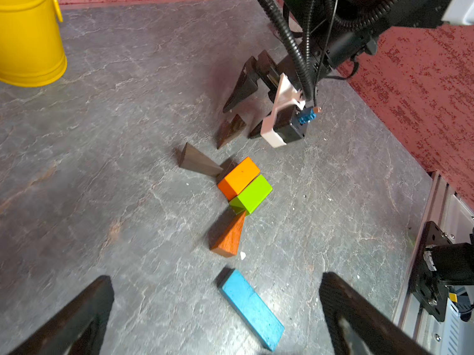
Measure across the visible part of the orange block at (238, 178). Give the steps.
Physical size ≈ 6.4 cm
Edge pixels: (223, 193), (254, 164)
Apparent size = sqrt((254 - 223)^2 + (193 - 164)^2) = 42 px
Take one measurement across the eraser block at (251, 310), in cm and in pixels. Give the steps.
Physical size ≈ 3.2 cm
Edge pixels: (242, 318), (263, 302)
Apparent size = sqrt((263 - 242)^2 + (318 - 302)^2) = 26 px
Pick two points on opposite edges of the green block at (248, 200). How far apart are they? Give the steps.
Physical size ≈ 6.6 cm
Edge pixels: (235, 212), (268, 182)
Apparent size = sqrt((268 - 235)^2 + (212 - 182)^2) = 45 px
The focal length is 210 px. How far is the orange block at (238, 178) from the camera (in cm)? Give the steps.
Depth = focal length * physical size / apparent size = 210 * 6.4 / 42 = 32.0 cm
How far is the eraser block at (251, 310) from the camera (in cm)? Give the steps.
Depth = focal length * physical size / apparent size = 210 * 3.2 / 26 = 25.8 cm
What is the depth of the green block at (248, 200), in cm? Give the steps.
Depth = focal length * physical size / apparent size = 210 * 6.6 / 45 = 30.8 cm
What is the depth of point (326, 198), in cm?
40.5
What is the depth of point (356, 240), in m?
0.390
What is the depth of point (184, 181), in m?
0.310
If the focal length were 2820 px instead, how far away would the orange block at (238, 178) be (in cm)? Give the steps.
Depth = focal length * physical size / apparent size = 2820 * 6.4 / 42 = 429.7 cm
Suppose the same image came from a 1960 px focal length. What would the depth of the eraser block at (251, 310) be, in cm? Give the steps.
Depth = focal length * physical size / apparent size = 1960 * 3.2 / 26 = 241.2 cm
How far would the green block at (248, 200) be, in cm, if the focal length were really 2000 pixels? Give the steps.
Depth = focal length * physical size / apparent size = 2000 * 6.6 / 45 = 293.3 cm
